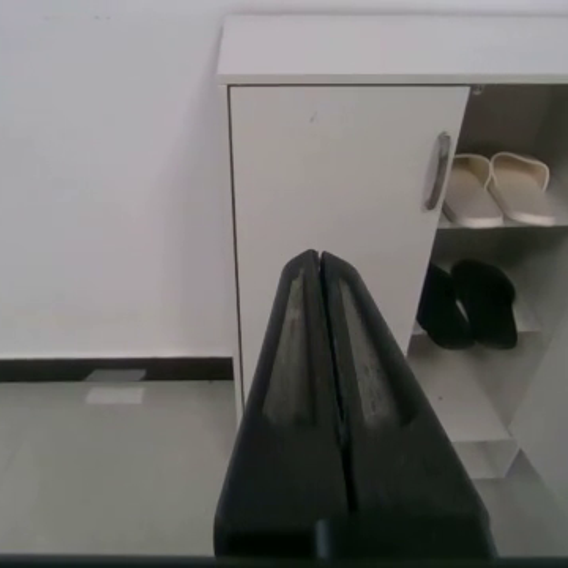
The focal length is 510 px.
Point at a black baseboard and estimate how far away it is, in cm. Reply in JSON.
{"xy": [164, 368], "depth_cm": 111.1}
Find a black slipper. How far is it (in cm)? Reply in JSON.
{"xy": [485, 289], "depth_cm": 85.0}
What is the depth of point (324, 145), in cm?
51.4
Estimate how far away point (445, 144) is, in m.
0.52
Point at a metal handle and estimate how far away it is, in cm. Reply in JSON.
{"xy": [442, 136], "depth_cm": 51.5}
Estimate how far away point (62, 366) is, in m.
1.09
